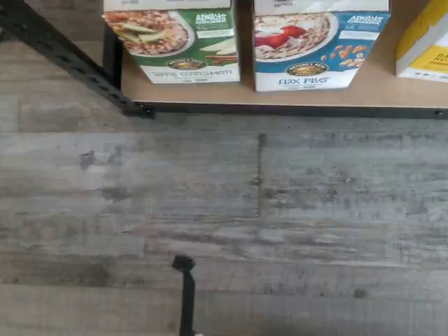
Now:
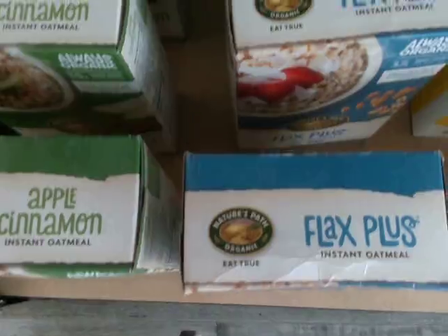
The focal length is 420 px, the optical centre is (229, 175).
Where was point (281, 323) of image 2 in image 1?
[303, 132]
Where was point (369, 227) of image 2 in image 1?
out of view
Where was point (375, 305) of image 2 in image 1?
[366, 102]
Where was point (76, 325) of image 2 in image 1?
[165, 136]
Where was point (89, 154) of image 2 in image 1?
out of view
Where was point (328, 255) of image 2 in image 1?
out of view
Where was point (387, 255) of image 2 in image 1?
out of view
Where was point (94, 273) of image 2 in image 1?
[210, 14]
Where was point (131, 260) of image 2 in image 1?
[228, 6]
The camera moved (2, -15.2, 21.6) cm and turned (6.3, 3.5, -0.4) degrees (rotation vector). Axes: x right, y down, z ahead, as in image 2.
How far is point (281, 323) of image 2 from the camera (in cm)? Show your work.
In image 1: (303, 132)
Lens distortion: small
With the camera's turn undone = (303, 132) rotated by (-6.3, -3.5, 0.4) degrees = (277, 179)
Shift in y = 179 - 323 = -144 px
Pixels from centre = 179 - 175 = 4 px
Depth = (focal length * move down - pixels from centre * move ahead) / shift = (420 * (-15.2) - 4 * 21.6) / (-144) = (-6384 - 86.4) / (-144) = -6470.4 / (-144) = 44.9 cm
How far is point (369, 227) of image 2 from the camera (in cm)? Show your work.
In image 1: out of view, so can't triangulate
Estimated depth ~ 19.3 cm
